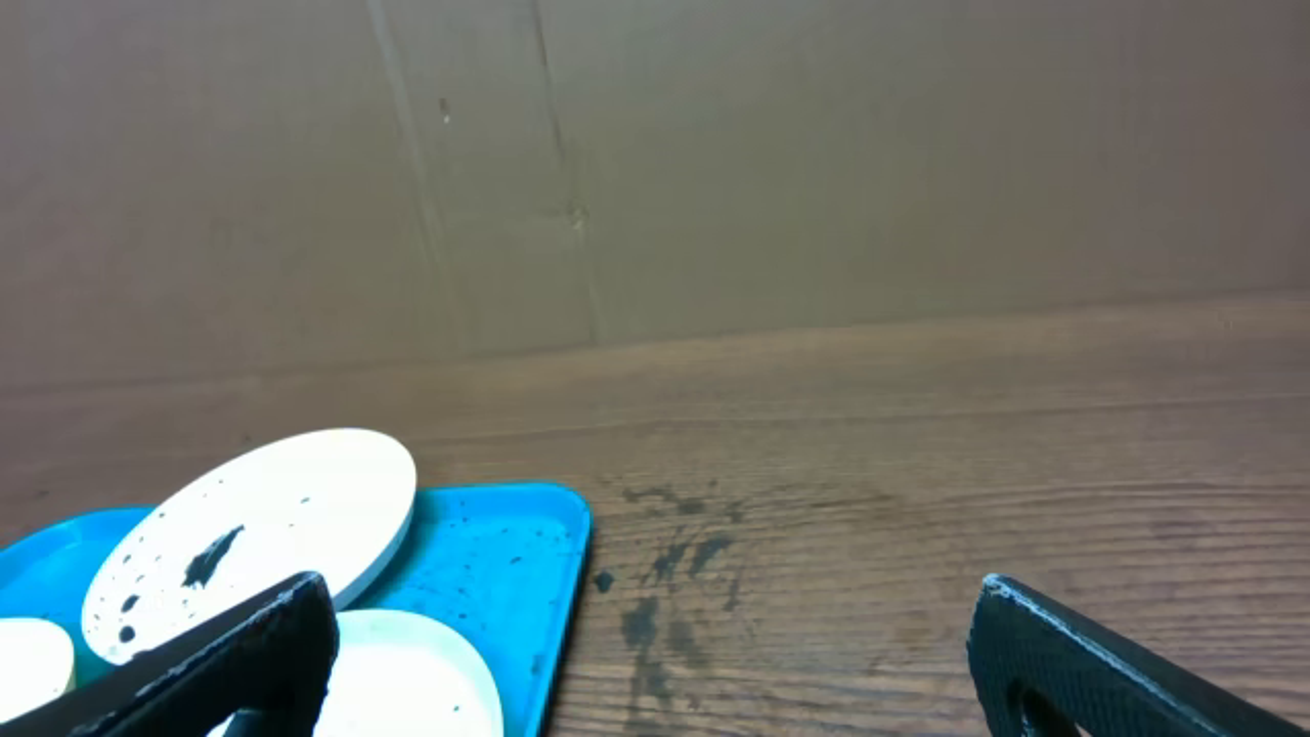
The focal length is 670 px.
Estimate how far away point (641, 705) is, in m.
0.286
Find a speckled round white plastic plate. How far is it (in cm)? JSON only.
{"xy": [301, 508], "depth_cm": 43.2}
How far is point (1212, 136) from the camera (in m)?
0.485
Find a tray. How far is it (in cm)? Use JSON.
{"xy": [484, 572], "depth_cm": 37.4}
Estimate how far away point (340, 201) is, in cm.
62.2
